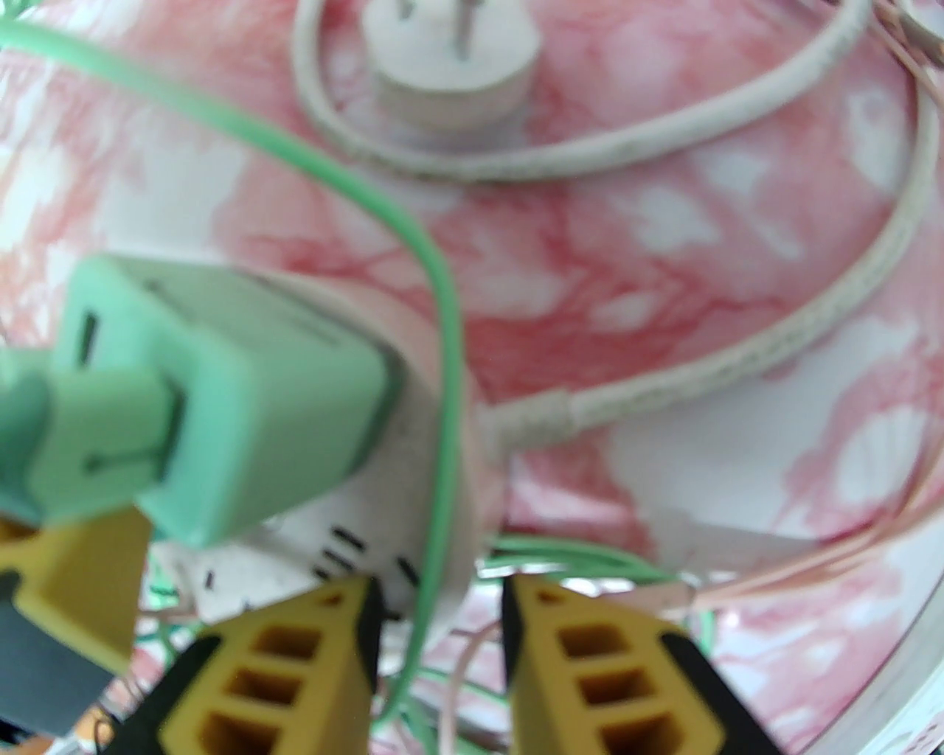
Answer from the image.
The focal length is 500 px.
How far would my fingertips travel in a straight line to get to the white plug near (x=453, y=64), in centimetres? Distance from the claw tips to the white plug near (x=453, y=64) is estimated at 10.3 centimetres.
